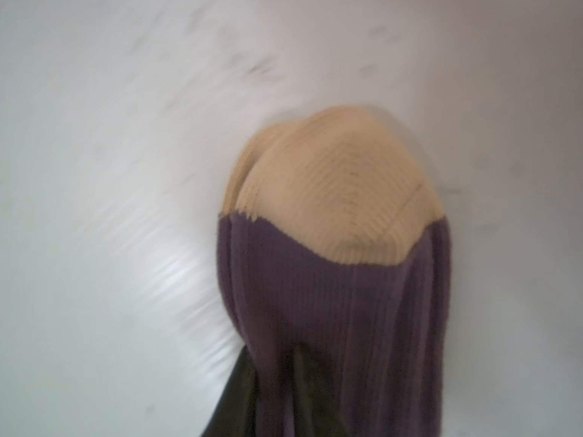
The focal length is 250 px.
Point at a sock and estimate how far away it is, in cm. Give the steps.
Pixel: (334, 244)
Edge pixels: (218, 275), (449, 275)
Size in pixels = 449 − 218 = 231 px
Physical size ≈ 8.5 cm
Distance from the camera = focal length × physical size ÷ size in pixels = 250 × 8.5 ÷ 231 = 9.2 cm
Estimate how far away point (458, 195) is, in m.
0.092
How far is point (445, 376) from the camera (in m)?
0.095
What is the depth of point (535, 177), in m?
0.089
